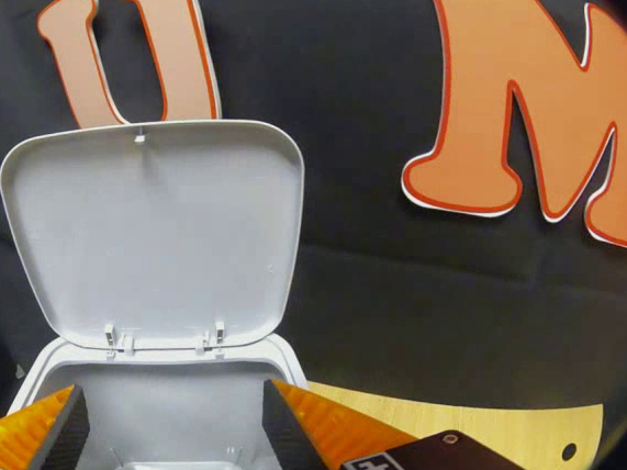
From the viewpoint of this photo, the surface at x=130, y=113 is 343 mm away.
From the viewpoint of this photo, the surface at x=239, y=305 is 266 mm away.
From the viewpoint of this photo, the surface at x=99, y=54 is 296 mm away.
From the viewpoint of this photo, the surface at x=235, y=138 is 176 mm away.
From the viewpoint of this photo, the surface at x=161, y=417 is 302 mm away.
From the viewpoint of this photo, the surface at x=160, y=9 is 273 mm away.
